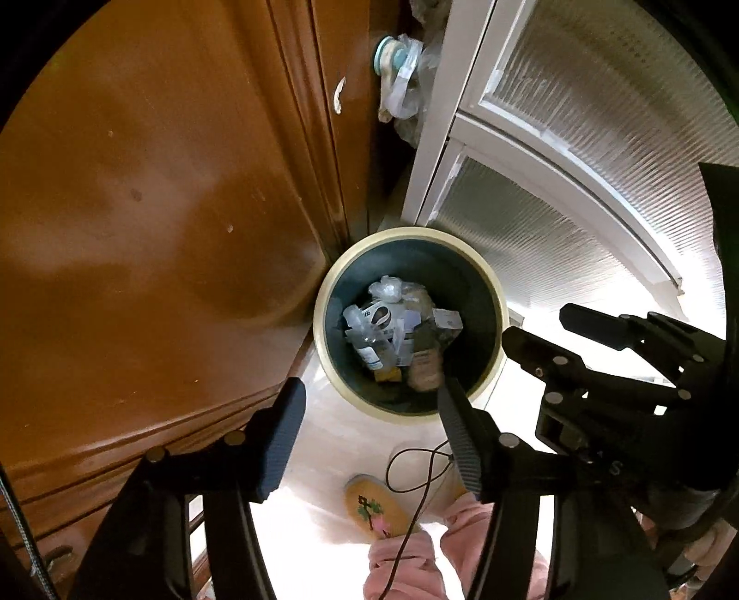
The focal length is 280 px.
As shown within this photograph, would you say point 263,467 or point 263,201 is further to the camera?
point 263,201

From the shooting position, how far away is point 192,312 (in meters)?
0.133

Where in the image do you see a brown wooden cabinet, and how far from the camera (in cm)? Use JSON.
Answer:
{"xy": [162, 231], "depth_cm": 8.7}

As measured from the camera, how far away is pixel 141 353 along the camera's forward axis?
10.1 cm

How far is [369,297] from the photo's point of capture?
1.501ft

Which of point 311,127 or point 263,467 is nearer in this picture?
point 263,467

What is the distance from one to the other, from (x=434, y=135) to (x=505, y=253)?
182 mm

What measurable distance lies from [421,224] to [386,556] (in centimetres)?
52.1

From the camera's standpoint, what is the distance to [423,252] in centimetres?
37.2

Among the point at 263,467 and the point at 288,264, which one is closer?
the point at 263,467

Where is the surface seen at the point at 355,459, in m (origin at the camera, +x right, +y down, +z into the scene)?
(-0.026, 0.291, 0.517)

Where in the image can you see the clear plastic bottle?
[367,339]

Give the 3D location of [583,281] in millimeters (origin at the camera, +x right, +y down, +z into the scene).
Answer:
(243, -36, 256)

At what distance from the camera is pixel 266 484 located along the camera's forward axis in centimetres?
6.8

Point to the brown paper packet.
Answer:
(427, 367)

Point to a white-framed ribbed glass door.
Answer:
(578, 162)

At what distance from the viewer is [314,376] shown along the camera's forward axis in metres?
0.527

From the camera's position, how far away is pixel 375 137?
0.239 meters

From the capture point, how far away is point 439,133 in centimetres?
18.1

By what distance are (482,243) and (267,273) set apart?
0.821 ft

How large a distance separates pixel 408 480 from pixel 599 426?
55.1 cm
